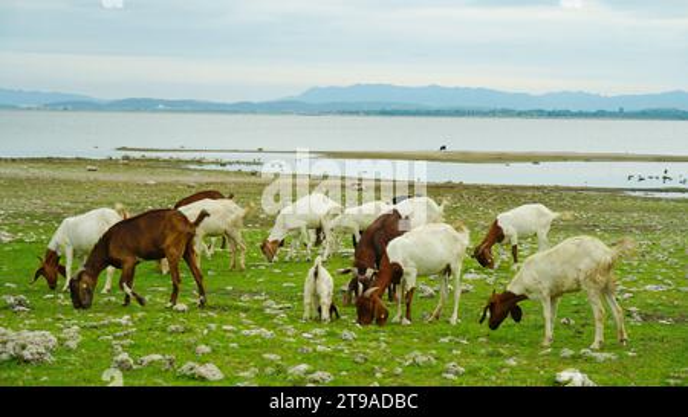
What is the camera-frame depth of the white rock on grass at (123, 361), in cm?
1244.5
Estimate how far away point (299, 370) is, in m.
12.453
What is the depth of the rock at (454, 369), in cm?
1294.9
